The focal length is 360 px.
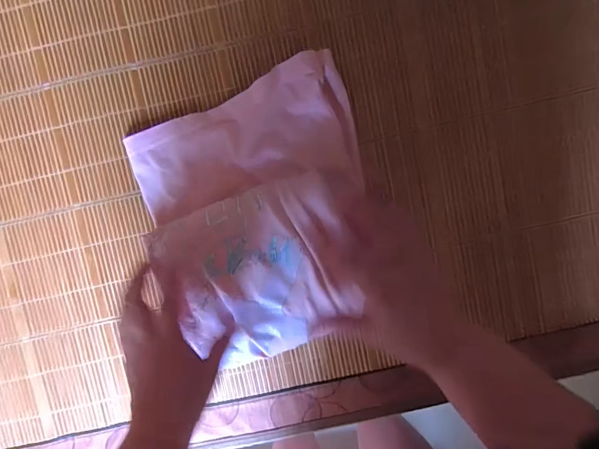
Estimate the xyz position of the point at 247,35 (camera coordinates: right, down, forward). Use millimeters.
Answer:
(-56, -201, 380)

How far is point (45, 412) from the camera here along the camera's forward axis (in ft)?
1.278

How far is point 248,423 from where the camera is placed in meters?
0.415

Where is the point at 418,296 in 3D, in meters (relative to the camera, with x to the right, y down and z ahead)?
(0.088, 0.055, 0.285)

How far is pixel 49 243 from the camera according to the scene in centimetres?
37.6

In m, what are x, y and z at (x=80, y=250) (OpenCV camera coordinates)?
(-0.245, 0.029, 0.380)

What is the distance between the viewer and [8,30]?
1.168 feet

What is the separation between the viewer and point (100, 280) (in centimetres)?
38.7

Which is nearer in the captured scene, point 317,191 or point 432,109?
point 317,191

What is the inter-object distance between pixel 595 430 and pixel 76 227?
1.519 feet

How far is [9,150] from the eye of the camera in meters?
0.364

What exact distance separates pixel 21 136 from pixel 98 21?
15.0 centimetres

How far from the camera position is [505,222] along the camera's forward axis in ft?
1.396

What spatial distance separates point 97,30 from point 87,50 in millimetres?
25

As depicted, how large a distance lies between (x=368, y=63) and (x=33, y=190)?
0.390 meters

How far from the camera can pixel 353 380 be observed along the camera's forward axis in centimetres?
42.7

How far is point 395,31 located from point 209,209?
10.57 inches

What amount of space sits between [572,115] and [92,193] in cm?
52.6

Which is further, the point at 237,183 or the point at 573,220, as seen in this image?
the point at 573,220

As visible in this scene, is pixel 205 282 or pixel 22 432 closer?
pixel 205 282

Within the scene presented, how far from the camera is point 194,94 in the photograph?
14.94 inches
